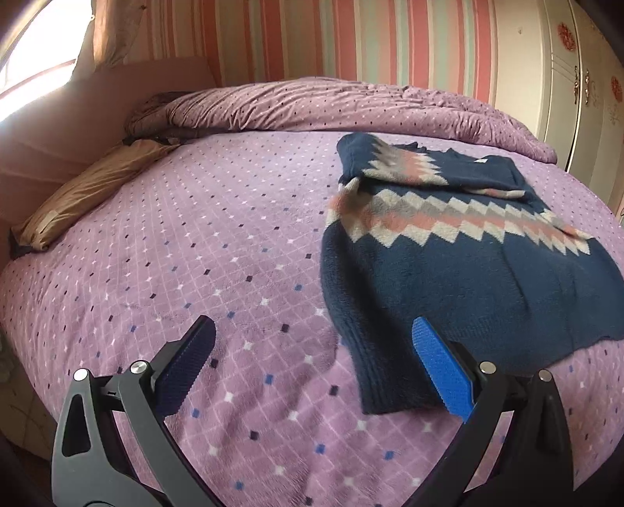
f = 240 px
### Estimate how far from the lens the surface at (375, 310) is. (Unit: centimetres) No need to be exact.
20 centimetres.

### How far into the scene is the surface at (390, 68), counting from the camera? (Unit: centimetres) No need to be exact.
128 centimetres.

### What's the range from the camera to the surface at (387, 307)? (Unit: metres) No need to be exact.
0.20 metres.

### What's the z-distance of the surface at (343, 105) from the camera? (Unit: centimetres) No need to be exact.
73 centimetres.

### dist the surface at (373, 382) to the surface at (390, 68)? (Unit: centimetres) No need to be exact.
185 centimetres.

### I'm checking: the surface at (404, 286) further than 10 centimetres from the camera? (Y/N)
Y.

